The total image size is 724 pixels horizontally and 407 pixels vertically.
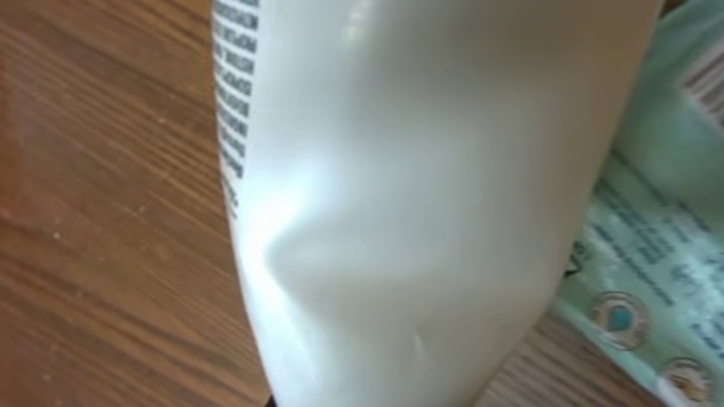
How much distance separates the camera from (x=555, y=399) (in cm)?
15.9

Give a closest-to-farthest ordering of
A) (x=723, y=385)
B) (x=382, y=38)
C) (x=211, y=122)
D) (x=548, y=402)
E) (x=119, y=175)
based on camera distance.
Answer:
(x=382, y=38) < (x=723, y=385) < (x=548, y=402) < (x=211, y=122) < (x=119, y=175)

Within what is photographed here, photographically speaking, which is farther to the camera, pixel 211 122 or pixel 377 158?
pixel 211 122

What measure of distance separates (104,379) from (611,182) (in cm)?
22.8

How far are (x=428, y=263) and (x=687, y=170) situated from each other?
3.68 inches

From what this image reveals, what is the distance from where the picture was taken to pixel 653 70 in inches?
4.92

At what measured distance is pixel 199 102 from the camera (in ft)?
0.600

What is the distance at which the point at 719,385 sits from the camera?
139 mm

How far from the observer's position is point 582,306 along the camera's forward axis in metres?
0.148

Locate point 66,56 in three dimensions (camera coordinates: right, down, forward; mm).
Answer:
(-111, -55, 203)

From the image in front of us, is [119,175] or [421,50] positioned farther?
[119,175]

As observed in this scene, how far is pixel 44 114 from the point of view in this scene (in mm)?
217

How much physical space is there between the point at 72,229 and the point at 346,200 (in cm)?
20.4

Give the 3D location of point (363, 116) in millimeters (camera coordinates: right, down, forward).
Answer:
(0, -10, 63)

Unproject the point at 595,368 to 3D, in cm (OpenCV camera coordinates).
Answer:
(6.4, 4.5, 15.2)

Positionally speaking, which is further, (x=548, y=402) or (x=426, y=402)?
(x=548, y=402)

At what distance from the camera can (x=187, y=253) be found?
0.205 metres

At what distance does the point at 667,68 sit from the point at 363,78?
0.095 meters

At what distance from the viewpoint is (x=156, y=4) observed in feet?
0.586

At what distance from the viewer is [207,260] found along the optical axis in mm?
202

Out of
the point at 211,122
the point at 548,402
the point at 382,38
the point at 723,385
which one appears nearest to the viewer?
the point at 382,38

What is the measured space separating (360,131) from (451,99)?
0.44 inches

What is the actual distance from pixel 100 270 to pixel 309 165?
19.6 cm
